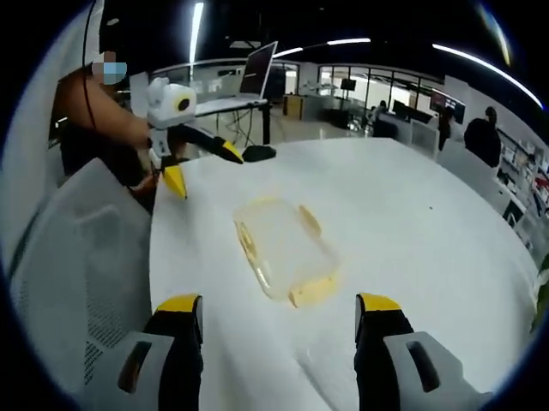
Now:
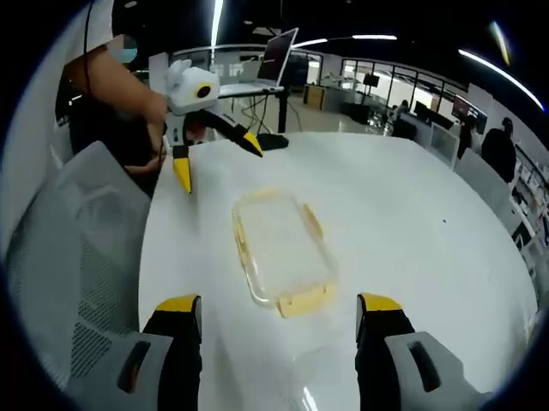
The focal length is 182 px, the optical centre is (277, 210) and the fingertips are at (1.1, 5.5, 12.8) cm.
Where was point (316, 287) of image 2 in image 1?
[323, 277]
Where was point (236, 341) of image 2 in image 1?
[243, 338]
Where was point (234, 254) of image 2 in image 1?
[241, 255]
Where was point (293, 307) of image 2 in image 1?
[303, 296]
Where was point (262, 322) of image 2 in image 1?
[273, 313]
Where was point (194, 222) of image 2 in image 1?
[198, 231]
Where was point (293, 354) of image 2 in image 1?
[304, 341]
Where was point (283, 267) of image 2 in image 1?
[289, 262]
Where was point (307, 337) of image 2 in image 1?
[317, 324]
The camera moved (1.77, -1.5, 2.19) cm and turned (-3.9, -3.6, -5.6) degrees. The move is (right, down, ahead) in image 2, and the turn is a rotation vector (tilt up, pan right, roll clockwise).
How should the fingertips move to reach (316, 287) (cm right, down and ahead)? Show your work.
Same point in image 1: (323, 277)
Lens distortion: too large to triangulate
Depth by eye ≈ 20.0 cm
Right of the camera ≈ 4.8 cm
Down from the camera ≈ 9.2 cm
From the fingertips = (right, down, depth) - fingertips = (4.8, 9.2, 20.0) - (1.1, 5.5, 12.8) = (3.7, 3.7, 7.2) cm
Between the fingers? no
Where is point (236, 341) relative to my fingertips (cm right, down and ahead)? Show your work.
Same point in image 1: (243, 338)
Lens distortion: too large to triangulate
Depth by eye ≈ 14.9 cm
Right of the camera ≈ -4.2 cm
Down from the camera ≈ 13.5 cm
From the fingertips = (right, down, depth) - fingertips = (-4.2, 13.5, 14.9) - (1.1, 5.5, 12.8) = (-5.3, 8.0, 2.1) cm
Between the fingers? no
